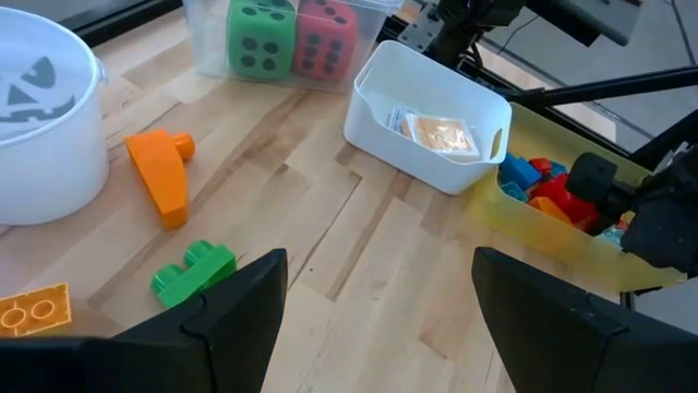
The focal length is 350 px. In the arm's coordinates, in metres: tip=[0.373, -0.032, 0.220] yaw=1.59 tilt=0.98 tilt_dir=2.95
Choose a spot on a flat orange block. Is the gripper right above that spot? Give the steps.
Flat orange block: pixel (31, 308)
Where the gripper would land: (282, 372)
Offset right in the image: about -0.190 m
Offset up in the image: about 0.033 m
Image right, in the arm's axes = (cos(yaw), sin(yaw)) = (cos(1.59), sin(1.59)) = (-0.019, 1.000)
Image up, in the arm's axes = (-sin(yaw), cos(yaw)) = (-1.000, -0.019)
Move = offset right * image right + offset up * image up = -0.190 * (-0.019, 1.000) + 0.033 * (-1.000, -0.019) = (-0.029, -0.191) m
Goal = tip + move = (0.373, -0.032) + (-0.029, -0.191) = (0.344, -0.223) m
Distance to move = sqrt((-0.029)^2 + (-0.191)^2) = 0.193 m
Lined up (within 0.02 m)? 0.193 >= 0.02, so no
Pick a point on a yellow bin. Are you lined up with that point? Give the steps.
Yellow bin: pixel (513, 214)
Where the gripper would land: (282, 372)
Offset right in the image: about 0.247 m
Offset up in the image: about 0.175 m
Image right, in the arm's axes = (cos(yaw), sin(yaw)) = (cos(1.59), sin(1.59)) = (-0.019, 1.000)
Image up, in the arm's axes = (-sin(yaw), cos(yaw)) = (-1.000, -0.019)
Move = offset right * image right + offset up * image up = 0.247 * (-0.019, 1.000) + 0.175 * (-1.000, -0.019) = (-0.180, 0.244) m
Goal = tip + move = (0.373, -0.032) + (-0.180, 0.244) = (0.193, 0.212) m
Distance to move = sqrt((-0.180)^2 + 0.244^2) = 0.303 m
Lined up (within 0.02 m)? 0.303 >= 0.02, so no
